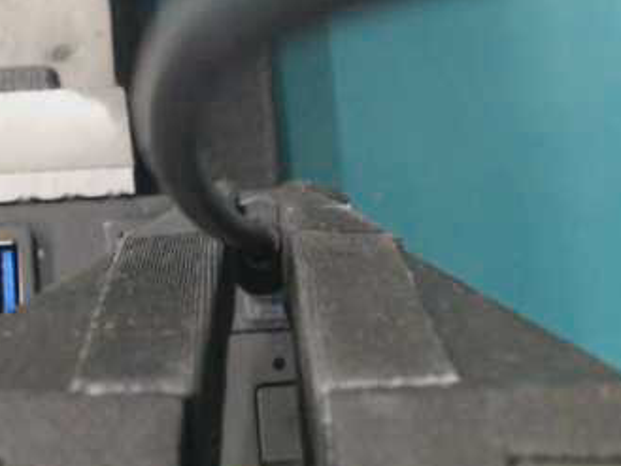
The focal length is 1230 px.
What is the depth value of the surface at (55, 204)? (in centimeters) The depth is 18.7 cm.
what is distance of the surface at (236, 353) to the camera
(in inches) 7.6 in or so.
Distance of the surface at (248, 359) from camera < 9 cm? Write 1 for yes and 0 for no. 0
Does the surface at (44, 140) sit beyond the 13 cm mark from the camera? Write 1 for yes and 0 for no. 1
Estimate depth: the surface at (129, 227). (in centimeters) Close to 18.6 cm.
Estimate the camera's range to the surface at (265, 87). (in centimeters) I'd estimate 24.1 cm.
